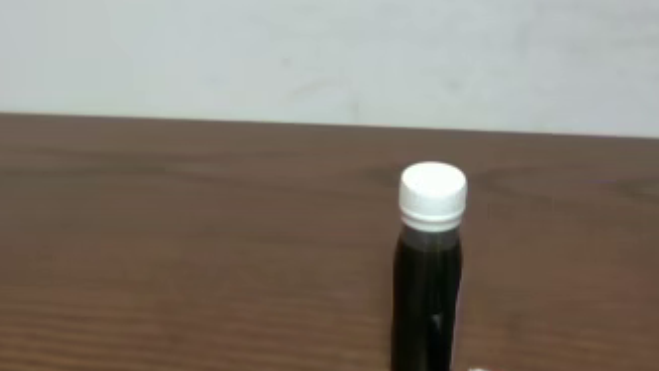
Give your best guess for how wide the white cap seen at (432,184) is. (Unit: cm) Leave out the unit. 2.8
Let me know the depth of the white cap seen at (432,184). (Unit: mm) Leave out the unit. 287
